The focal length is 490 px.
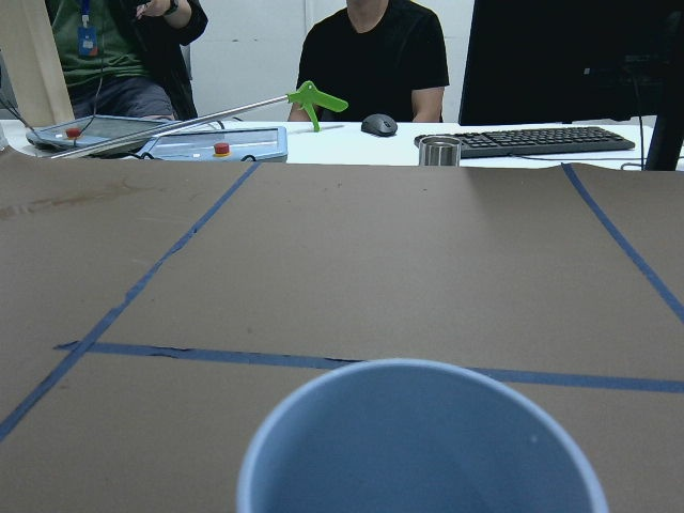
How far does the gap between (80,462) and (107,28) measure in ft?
5.466

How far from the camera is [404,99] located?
1.492 metres

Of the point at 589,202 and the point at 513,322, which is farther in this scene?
the point at 589,202

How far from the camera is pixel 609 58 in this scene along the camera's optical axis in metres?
0.681

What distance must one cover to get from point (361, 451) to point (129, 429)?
0.161 metres

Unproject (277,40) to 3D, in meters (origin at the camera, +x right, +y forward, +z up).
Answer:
(-0.324, 2.430, 1.057)

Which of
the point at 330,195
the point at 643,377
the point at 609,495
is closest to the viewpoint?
the point at 609,495

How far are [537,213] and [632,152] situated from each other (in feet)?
2.236

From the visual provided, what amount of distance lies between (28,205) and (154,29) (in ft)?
4.280

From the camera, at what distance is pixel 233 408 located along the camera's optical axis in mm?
269

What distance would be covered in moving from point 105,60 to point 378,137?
3.217 feet

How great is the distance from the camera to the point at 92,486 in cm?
22.7

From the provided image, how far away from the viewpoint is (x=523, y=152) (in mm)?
1032

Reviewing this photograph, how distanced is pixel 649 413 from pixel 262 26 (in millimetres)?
2520

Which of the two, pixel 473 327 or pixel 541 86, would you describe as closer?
pixel 473 327

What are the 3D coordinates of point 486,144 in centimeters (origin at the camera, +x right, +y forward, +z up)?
(30.1, 103.6, 23.1)

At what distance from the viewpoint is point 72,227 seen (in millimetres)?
495

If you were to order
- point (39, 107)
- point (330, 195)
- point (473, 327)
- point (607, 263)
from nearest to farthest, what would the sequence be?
point (473, 327)
point (607, 263)
point (330, 195)
point (39, 107)

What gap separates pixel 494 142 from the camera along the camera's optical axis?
104.8 centimetres

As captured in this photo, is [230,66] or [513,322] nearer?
[513,322]

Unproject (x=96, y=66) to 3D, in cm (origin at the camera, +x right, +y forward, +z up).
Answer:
(-77.7, 155.5, 59.3)

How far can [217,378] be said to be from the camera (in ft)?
0.957

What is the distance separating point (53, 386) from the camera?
0.288 meters
